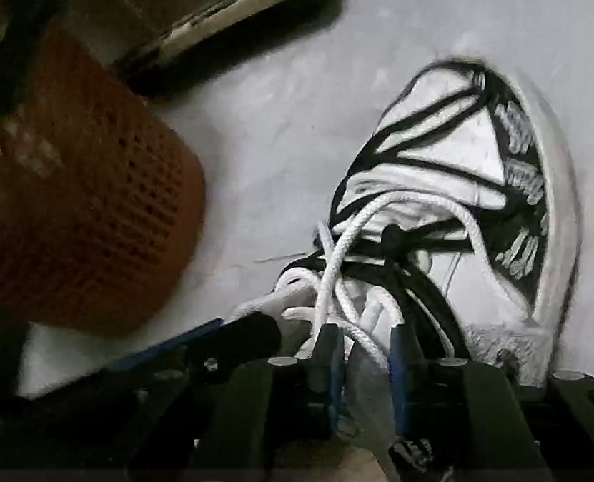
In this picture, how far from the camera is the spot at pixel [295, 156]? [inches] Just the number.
15.2

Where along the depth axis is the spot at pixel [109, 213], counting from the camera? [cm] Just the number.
34.6

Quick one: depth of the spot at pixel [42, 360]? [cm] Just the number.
52.6

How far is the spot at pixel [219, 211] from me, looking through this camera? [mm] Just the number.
418

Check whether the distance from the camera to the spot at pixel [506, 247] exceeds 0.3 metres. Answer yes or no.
no

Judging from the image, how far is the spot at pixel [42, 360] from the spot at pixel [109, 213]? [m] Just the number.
0.280

